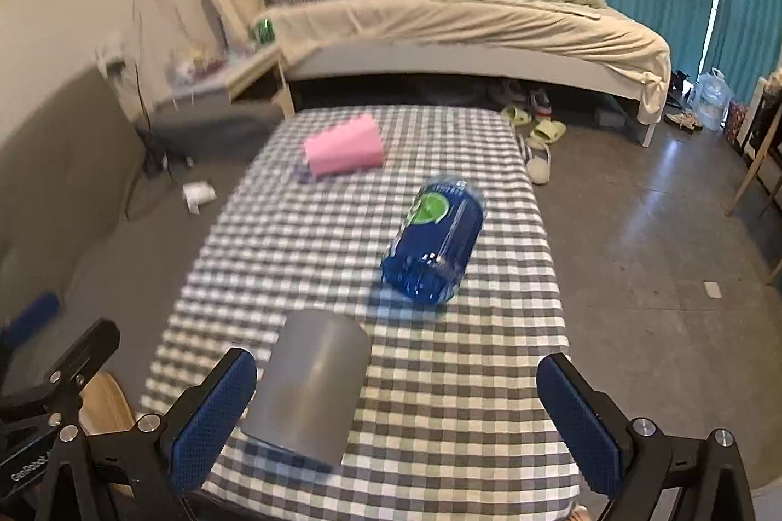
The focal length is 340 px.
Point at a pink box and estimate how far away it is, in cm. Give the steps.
Position in the image: (351, 145)
Edges: (307, 159), (379, 137)
Size in pixels = √((379 − 307)² + (159 − 137)²) = 75 px
True size ≈ 9.3 cm
Distance from the camera = focal length × true size ÷ size in pixels = 340 × 9.3 ÷ 75 = 42.2 cm
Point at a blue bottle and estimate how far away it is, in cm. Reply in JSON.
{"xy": [424, 264], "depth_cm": 25.5}
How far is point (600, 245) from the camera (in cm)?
96.8
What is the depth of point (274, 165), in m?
0.456
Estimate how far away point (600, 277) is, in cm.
89.0
